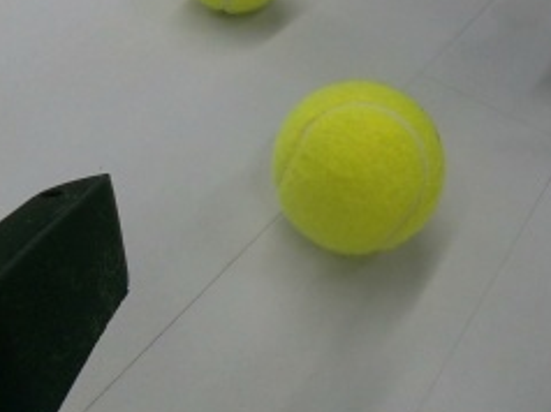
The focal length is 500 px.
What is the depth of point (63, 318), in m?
0.075
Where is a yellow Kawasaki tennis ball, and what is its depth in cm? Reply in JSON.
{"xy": [357, 144], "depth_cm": 16.6}
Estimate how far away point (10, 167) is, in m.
0.226
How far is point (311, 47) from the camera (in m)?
0.302
